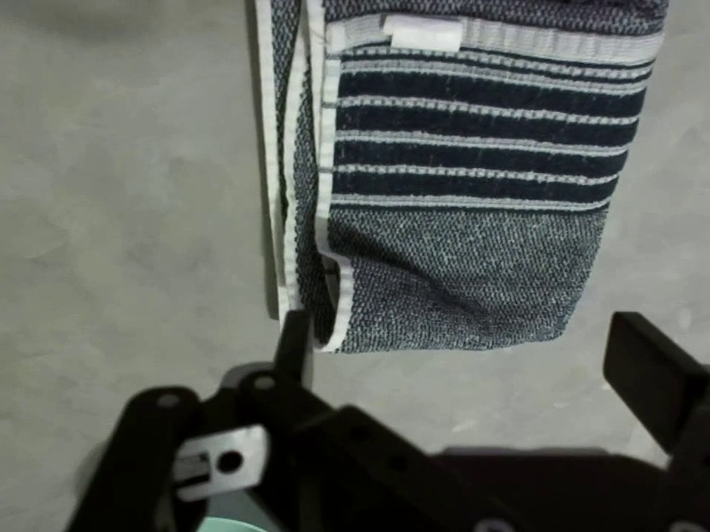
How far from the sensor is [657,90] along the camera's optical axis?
13.44 inches

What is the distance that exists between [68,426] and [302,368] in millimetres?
389

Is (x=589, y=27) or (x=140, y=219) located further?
(x=140, y=219)

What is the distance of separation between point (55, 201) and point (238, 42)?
0.493ft

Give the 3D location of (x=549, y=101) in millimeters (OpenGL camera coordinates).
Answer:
(104, 88, -288)

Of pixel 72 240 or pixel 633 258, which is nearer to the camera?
pixel 72 240

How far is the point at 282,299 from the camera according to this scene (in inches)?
14.12

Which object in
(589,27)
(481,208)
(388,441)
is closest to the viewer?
(388,441)

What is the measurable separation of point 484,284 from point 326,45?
180 mm

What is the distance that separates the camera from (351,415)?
9.7 centimetres

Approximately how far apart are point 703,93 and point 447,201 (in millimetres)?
185

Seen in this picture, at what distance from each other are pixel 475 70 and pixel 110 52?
0.196 m

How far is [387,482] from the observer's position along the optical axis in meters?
0.080

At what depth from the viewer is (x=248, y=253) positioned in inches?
14.47

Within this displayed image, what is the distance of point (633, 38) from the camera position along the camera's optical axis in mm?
260

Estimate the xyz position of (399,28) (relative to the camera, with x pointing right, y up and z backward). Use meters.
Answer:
(0.022, 0.117, -0.266)

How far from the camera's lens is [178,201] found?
0.344m

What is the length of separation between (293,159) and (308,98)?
0.035 metres

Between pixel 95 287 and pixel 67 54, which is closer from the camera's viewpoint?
pixel 67 54

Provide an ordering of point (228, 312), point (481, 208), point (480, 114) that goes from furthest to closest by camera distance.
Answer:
1. point (228, 312)
2. point (481, 208)
3. point (480, 114)

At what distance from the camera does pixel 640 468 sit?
0.091 m

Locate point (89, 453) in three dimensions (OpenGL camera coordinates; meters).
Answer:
(-0.219, -0.155, -0.451)

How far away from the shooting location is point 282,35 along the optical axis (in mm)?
286
